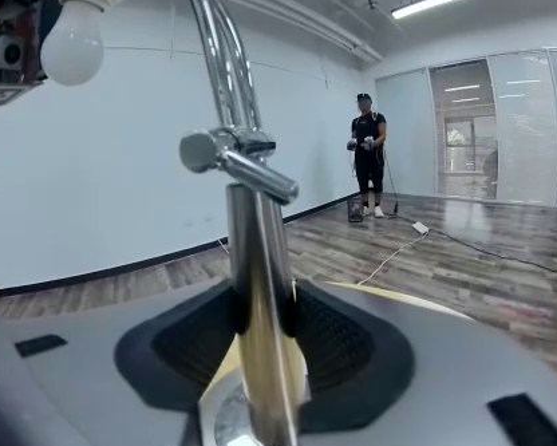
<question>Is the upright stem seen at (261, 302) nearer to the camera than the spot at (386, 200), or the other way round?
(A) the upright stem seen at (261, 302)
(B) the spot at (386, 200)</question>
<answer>(A)</answer>
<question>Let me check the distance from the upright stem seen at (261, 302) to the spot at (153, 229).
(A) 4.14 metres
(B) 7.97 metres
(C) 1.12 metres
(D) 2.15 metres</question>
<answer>(D)</answer>
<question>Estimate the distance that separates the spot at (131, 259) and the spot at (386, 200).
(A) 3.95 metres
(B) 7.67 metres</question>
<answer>(A)</answer>
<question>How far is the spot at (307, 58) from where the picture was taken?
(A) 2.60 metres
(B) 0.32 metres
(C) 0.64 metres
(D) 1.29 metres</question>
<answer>(A)</answer>
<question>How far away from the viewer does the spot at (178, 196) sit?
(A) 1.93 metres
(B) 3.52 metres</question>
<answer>(A)</answer>
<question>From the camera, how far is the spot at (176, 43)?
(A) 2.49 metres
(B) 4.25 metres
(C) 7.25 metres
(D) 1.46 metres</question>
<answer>(D)</answer>
